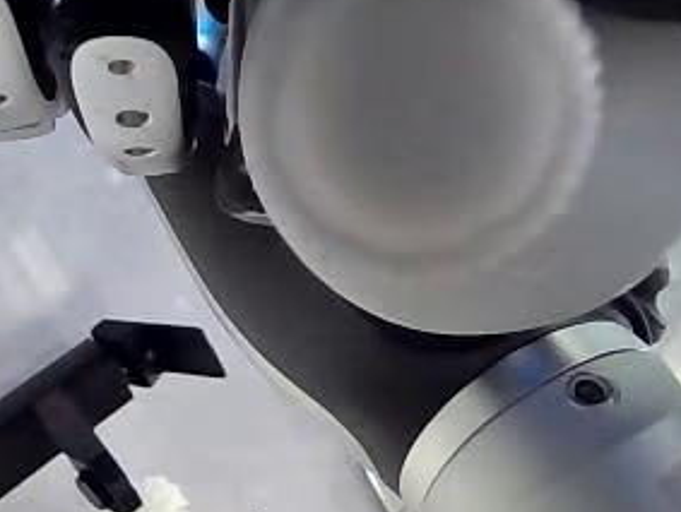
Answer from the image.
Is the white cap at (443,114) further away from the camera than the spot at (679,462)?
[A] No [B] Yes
[A]
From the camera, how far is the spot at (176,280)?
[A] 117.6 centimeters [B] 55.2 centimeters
[B]
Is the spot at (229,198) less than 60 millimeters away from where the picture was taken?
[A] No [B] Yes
[A]
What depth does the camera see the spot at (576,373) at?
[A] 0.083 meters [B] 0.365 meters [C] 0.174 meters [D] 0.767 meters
[C]
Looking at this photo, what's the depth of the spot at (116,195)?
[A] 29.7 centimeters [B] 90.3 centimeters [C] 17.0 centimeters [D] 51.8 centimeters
[D]
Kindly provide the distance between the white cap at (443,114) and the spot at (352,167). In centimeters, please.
1.0 centimeters
